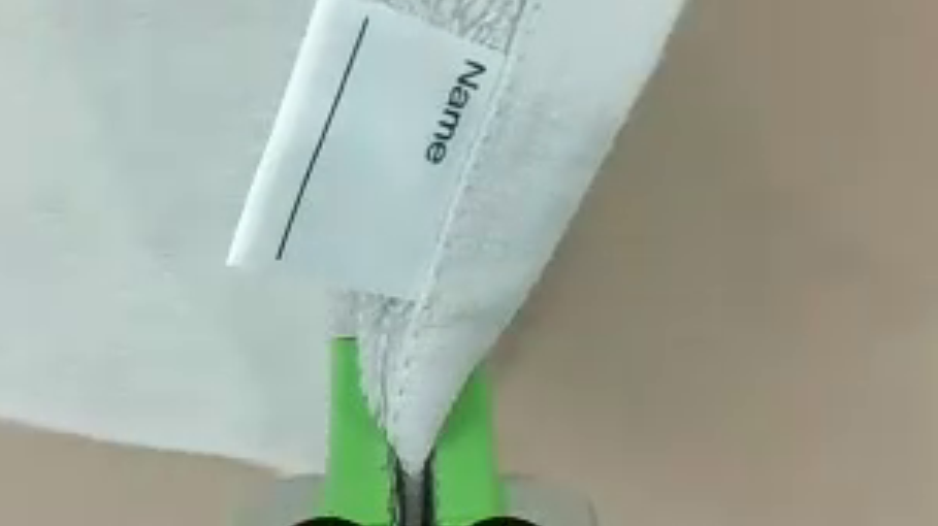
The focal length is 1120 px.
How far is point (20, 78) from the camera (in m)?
0.266
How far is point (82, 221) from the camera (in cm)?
27.4
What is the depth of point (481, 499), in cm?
11.3
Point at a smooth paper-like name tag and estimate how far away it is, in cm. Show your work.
Position in the image: (385, 109)
Opposite edges: (321, 281), (416, 19)
Apparent size = √((416 - 321)² + (281 - 19)²) = 279 px
Physical size ≈ 3.3 cm
Distance from the camera = focal length · physical size / apparent size = 1120 · 3.3 / 279 = 13.2 cm
